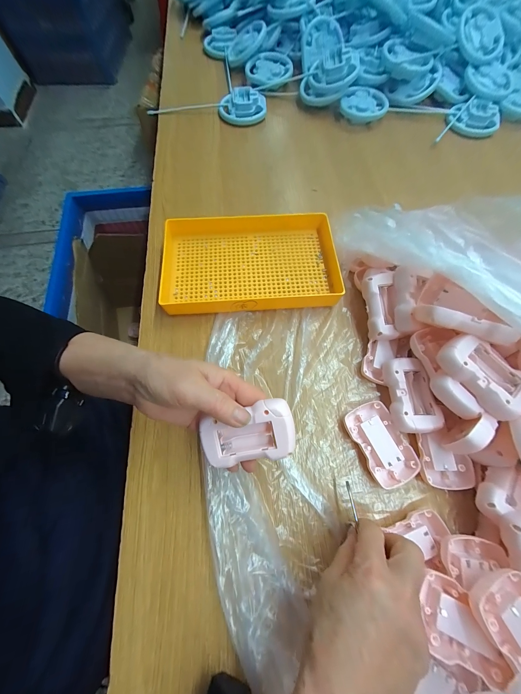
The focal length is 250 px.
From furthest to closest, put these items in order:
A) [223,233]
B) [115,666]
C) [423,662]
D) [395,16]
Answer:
[395,16] > [223,233] > [115,666] > [423,662]

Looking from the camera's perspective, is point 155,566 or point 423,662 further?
point 155,566

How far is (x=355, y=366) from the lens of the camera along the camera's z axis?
331 millimetres

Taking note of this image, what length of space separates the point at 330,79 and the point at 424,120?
0.755 feet

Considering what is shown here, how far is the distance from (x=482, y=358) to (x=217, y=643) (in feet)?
1.25

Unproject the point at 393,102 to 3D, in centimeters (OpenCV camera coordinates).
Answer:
(30.7, -56.2, 56.6)

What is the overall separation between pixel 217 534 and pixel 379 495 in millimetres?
179

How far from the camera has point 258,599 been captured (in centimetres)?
23.1

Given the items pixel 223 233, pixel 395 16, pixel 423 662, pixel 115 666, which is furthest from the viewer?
pixel 395 16

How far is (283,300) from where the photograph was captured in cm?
32.6

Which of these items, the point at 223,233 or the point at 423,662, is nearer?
the point at 423,662

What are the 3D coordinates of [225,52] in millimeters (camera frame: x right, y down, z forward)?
(-85, -716, 598)

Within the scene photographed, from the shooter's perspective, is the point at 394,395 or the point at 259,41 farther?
the point at 259,41

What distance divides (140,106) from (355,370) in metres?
1.98

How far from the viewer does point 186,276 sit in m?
0.37

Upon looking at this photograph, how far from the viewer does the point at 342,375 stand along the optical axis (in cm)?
32.4

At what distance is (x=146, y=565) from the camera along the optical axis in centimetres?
25.2

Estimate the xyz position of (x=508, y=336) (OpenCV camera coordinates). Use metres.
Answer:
(0.240, -0.011, 0.238)

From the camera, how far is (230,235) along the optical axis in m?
0.40

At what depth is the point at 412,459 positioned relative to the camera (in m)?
0.28

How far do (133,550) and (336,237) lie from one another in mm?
451

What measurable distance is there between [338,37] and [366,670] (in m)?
1.01

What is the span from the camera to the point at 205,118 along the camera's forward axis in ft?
1.75
